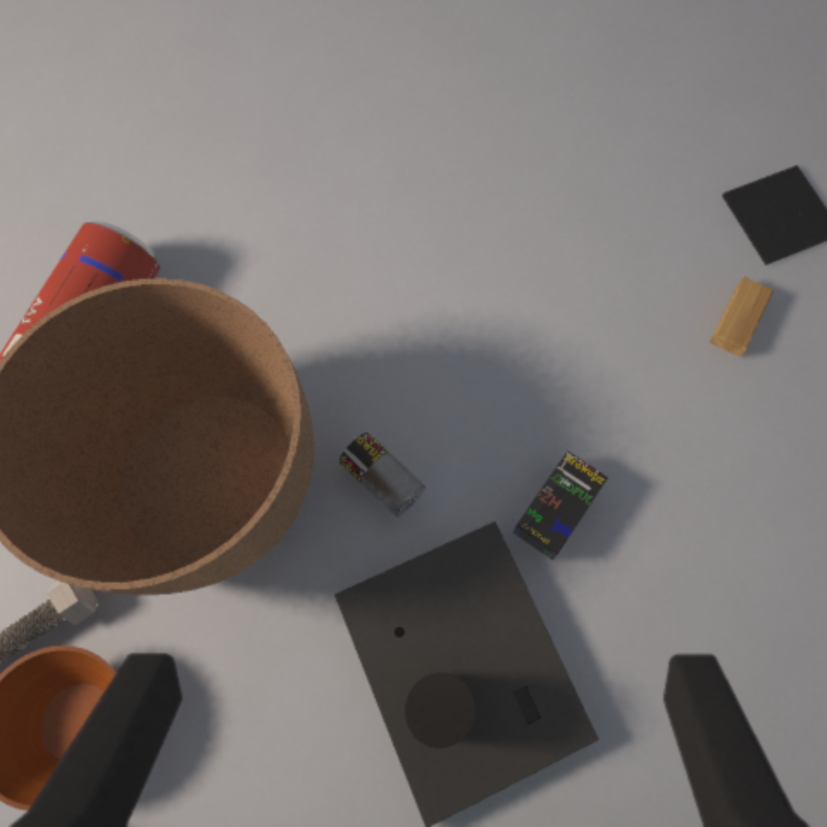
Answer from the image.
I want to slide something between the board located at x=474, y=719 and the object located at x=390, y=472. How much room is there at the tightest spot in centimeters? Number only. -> 3
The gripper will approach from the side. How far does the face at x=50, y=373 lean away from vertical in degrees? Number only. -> 4
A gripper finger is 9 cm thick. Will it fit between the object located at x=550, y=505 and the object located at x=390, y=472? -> No
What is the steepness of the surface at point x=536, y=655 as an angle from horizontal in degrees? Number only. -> 0
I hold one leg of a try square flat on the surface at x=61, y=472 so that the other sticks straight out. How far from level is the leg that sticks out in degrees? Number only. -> 13
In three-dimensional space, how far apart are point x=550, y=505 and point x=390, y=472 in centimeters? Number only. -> 10
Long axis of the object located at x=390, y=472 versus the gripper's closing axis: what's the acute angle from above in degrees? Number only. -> 43
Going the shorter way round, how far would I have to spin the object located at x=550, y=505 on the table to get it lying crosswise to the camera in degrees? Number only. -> 54
